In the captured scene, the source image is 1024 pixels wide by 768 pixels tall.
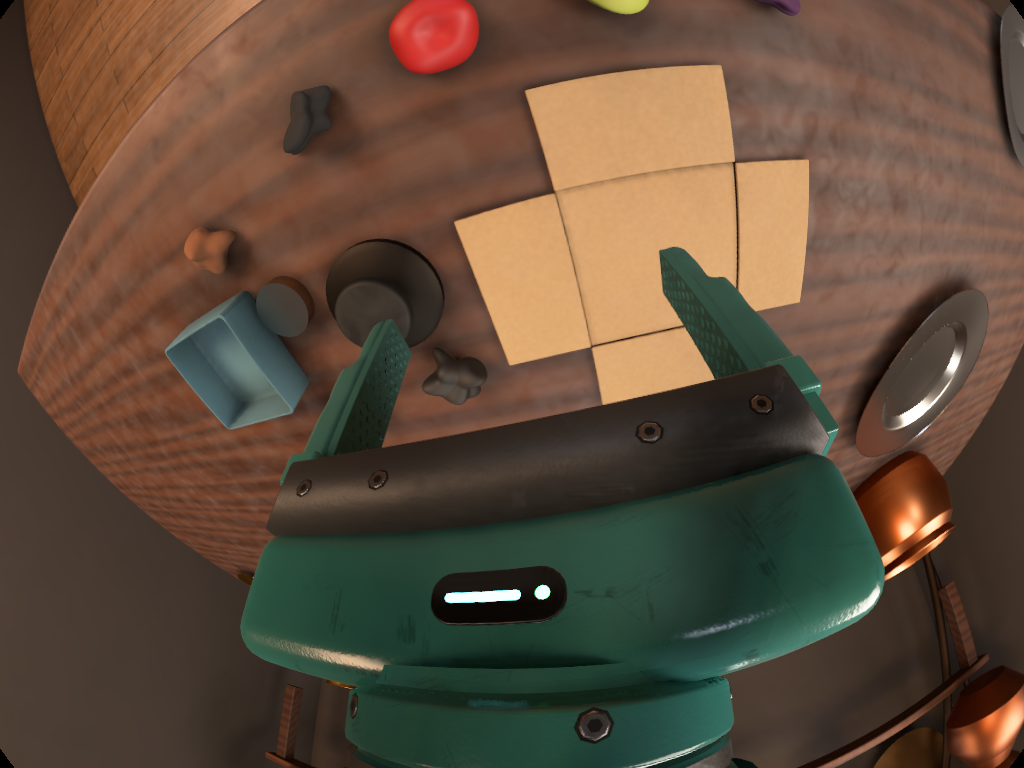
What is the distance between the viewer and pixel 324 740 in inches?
54.10

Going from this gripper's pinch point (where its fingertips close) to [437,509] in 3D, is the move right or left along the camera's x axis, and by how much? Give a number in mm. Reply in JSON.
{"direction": "left", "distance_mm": 18}

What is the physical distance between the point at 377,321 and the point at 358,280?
0.038 m

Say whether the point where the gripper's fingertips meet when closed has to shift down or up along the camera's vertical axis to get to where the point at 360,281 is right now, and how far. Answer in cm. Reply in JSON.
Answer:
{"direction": "up", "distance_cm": 4.6}

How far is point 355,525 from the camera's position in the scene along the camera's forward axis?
62 millimetres

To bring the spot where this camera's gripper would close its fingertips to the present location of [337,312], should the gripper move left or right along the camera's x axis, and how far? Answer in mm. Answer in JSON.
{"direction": "left", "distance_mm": 148}

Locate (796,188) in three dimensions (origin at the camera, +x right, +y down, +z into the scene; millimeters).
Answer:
(244, -168, 230)

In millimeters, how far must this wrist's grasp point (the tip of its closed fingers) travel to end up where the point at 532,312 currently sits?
177

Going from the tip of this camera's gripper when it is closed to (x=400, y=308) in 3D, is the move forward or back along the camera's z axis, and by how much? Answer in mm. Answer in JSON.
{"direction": "forward", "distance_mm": 134}

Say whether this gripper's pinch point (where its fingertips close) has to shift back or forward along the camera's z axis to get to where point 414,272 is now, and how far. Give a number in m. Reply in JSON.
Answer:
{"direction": "forward", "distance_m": 0.143}

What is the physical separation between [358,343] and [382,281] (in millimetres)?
63

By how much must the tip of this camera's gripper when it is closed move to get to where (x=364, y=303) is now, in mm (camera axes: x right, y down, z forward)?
(-122, -31, 130)

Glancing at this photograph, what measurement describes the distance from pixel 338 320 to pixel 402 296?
6.2 centimetres

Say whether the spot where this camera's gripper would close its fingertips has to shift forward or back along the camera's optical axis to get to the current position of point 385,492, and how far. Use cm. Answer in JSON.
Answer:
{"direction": "back", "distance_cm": 8.3}

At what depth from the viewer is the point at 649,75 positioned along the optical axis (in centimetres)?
19.0

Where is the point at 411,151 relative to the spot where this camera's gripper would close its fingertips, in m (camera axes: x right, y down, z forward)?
(-0.080, -0.139, 0.088)

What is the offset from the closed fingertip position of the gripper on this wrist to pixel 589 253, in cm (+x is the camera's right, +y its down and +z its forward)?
(5.7, -7.3, 14.0)

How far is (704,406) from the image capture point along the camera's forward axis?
0.059 metres

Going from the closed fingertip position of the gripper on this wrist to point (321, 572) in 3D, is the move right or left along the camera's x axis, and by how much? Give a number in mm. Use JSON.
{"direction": "left", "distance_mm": 39}

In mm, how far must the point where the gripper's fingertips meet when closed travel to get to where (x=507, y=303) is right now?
173
